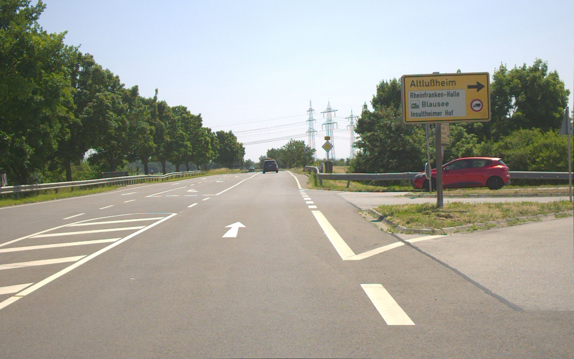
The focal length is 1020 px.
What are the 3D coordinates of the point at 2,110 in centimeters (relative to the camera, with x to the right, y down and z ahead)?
(-1313, -301, 4753)

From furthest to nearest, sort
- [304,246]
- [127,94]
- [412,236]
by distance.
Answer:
[127,94] > [412,236] > [304,246]

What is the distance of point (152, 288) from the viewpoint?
12083mm

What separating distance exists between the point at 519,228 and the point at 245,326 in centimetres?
1370

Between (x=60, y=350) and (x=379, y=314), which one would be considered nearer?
(x=60, y=350)

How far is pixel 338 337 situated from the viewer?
8.93m

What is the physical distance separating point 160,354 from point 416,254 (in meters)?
8.74

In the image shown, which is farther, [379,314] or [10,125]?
[10,125]

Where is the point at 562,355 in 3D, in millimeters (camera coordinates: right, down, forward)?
(2183, 1402, 8066)

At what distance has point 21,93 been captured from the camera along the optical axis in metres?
44.7

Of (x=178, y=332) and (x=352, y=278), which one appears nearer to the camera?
(x=178, y=332)

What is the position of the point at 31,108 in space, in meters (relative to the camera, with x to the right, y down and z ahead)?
(-11.53, -3.05, 46.58)

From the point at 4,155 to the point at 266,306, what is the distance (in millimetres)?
38853

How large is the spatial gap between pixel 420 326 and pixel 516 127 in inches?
2648

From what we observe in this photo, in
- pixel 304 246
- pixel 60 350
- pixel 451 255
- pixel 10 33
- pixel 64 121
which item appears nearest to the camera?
pixel 60 350

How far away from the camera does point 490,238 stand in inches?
768

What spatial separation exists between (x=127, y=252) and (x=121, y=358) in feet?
29.9

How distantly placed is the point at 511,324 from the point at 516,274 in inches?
161

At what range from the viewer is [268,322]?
31.7 feet

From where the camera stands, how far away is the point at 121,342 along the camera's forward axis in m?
8.67

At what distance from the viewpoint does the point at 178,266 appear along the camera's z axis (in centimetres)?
1467

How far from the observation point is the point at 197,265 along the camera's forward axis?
579 inches

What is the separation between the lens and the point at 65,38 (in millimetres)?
46459
